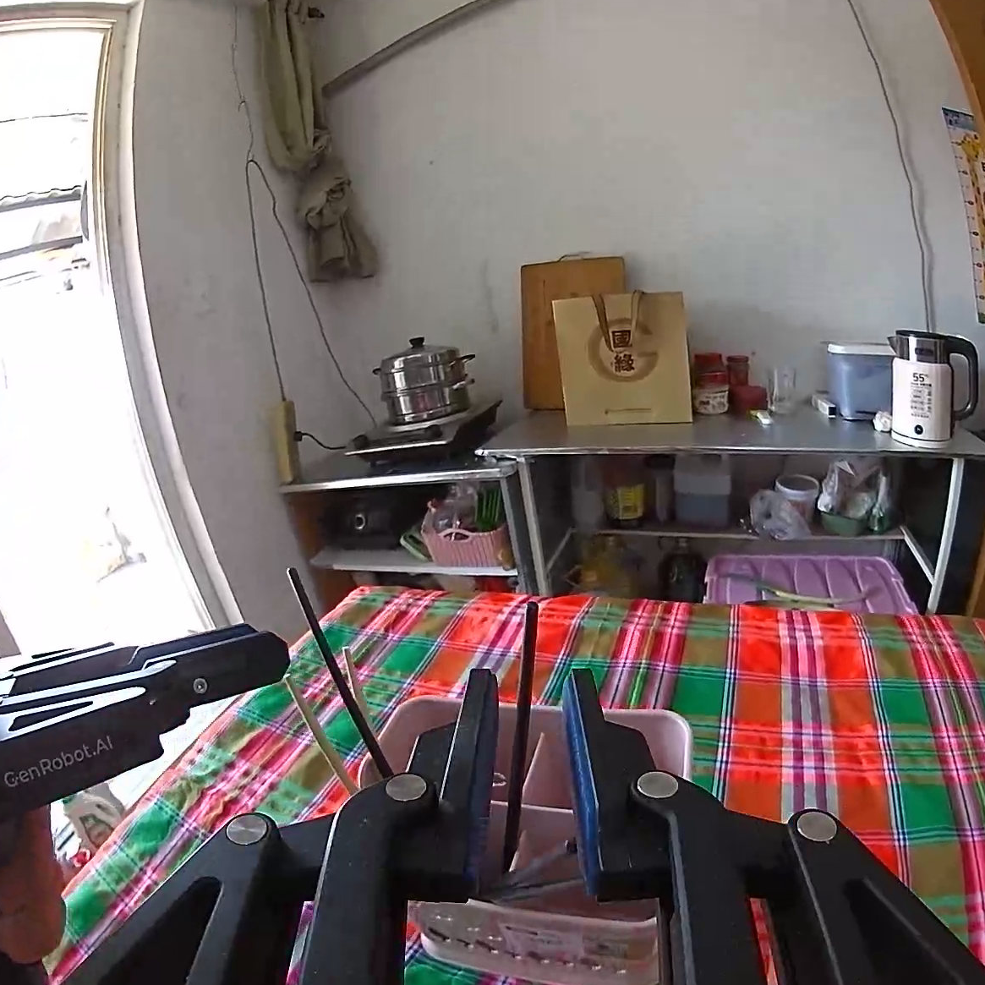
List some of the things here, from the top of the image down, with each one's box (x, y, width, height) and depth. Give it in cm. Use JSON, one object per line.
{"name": "wooden cutting board", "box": [522, 256, 105, 154], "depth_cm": 133.9}
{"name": "beige paper bag", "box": [553, 291, 139, 134], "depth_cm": 114.3}
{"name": "white electric kettle", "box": [889, 330, 90, 117], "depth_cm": 79.3}
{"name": "clear plastic container", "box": [827, 342, 67, 78], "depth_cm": 100.0}
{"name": "red lidded jar", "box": [692, 353, 33, 25], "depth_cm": 126.8}
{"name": "red lidded jar", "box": [725, 354, 25, 32], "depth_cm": 126.2}
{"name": "clear plastic container", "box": [674, 454, 58, 74], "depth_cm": 134.0}
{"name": "clear plastic container", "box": [644, 455, 31, 68], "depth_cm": 139.1}
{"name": "clear plastic container", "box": [571, 456, 35, 78], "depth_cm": 146.8}
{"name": "pink plastic basket", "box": [422, 523, 93, 45], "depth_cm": 128.8}
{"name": "purple plastic crate", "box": [705, 555, 212, 59], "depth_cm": 125.1}

